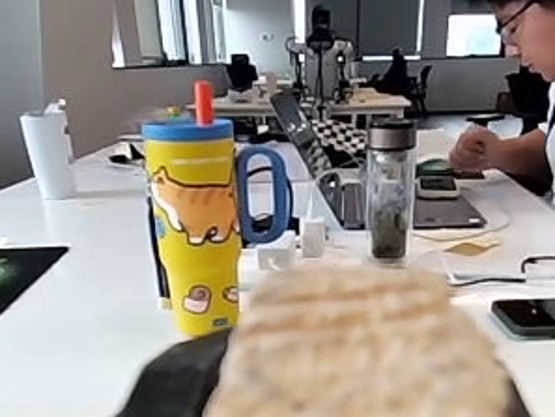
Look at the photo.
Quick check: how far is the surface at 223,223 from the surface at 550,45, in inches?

approximately 27.1 in

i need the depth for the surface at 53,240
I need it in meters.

approximately 0.965 m

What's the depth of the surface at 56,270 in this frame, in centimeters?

approximately 82.0 cm

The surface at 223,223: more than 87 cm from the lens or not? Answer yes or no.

no

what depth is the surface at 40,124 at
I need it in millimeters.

approximately 1248 mm

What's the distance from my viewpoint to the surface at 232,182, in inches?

approximately 22.2 in

